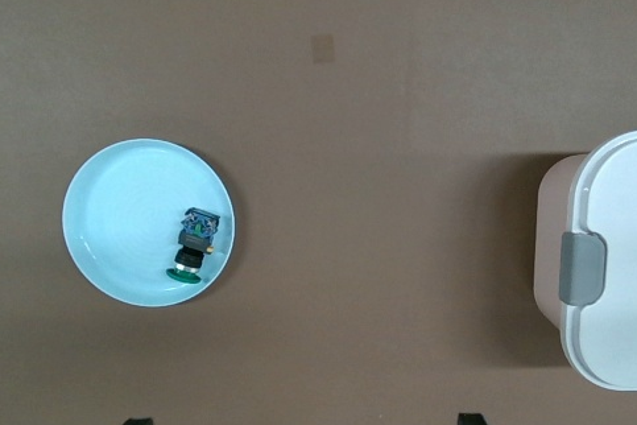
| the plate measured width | 19 centimeters |
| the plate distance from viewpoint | 57 centimeters |
